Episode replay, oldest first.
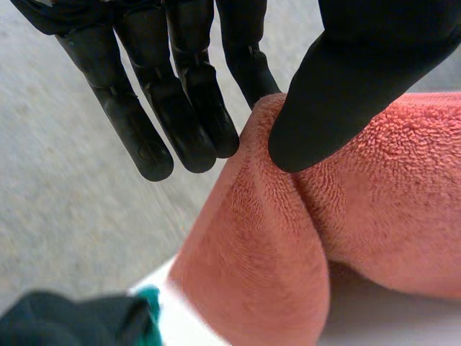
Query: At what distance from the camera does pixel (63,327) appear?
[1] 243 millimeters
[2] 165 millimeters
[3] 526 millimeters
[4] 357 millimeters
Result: 1
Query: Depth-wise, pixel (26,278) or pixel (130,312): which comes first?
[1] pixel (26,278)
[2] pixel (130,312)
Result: 2
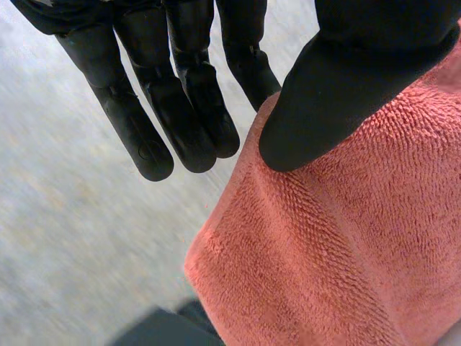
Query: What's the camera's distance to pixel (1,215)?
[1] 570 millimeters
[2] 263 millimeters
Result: 1
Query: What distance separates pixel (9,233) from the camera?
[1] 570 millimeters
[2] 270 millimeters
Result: 1
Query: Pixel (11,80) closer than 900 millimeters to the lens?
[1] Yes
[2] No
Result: 1
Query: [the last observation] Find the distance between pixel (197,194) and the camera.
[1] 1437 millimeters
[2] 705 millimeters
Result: 2
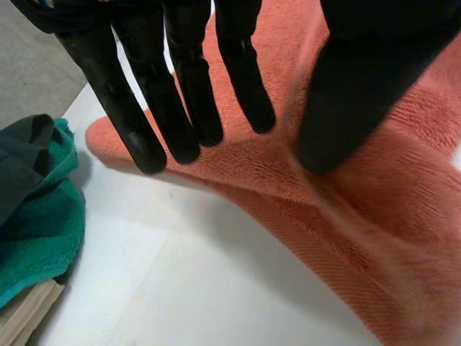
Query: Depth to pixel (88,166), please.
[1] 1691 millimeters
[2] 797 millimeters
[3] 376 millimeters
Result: 3
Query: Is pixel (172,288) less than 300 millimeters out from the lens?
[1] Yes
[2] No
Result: 1
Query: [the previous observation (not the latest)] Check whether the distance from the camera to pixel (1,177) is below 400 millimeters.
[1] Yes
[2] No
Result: 2
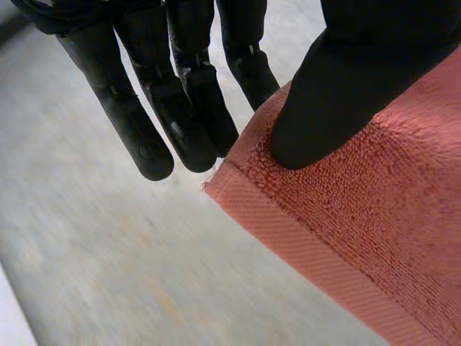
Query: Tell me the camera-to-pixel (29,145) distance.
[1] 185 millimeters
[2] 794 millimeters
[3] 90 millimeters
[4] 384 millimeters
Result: 2
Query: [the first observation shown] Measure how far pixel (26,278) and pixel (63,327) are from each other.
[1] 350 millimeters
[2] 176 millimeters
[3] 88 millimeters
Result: 1
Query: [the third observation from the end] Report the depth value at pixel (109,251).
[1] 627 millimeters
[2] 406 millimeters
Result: 1
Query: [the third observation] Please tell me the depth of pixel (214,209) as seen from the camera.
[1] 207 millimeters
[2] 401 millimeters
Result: 1
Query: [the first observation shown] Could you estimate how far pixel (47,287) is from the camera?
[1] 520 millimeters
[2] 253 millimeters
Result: 1
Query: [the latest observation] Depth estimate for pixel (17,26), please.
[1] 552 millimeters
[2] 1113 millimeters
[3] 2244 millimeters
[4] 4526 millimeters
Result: 2
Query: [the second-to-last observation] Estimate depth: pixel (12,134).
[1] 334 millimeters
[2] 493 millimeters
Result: 1
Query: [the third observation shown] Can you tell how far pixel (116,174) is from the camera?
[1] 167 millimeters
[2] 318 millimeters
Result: 2
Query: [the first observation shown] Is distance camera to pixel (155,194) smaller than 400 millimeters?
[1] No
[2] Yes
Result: 1
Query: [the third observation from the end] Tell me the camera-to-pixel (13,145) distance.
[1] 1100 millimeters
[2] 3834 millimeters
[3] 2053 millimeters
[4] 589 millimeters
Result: 4
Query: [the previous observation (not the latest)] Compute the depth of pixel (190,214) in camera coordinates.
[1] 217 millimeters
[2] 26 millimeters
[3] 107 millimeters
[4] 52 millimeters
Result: 1
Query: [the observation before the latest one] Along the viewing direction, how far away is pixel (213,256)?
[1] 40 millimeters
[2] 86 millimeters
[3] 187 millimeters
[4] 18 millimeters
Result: 3
